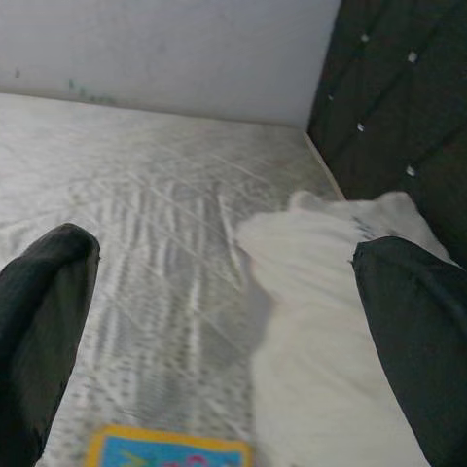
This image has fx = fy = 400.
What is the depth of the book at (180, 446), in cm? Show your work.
Physical size: about 19.3 cm
Endpoints: (89, 446), (249, 446)
Apparent size = 249 - 89 = 160 px
Distance = focal length * physical size / apparent size = 400 * 19.3 / 160 = 48.2 cm
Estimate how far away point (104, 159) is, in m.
1.070
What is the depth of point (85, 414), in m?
0.493
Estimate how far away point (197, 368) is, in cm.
56.8
